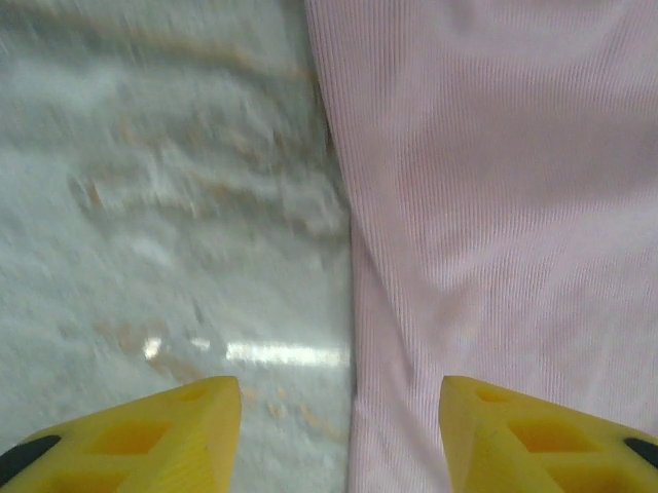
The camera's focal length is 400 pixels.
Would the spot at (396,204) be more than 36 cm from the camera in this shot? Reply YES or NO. NO.
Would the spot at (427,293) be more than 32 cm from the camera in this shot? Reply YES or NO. NO.
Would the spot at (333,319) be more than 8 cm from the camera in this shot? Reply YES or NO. YES.
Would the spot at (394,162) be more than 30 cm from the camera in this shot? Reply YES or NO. NO.
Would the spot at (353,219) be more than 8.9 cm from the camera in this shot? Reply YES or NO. YES.
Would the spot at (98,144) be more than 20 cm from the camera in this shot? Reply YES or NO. NO.
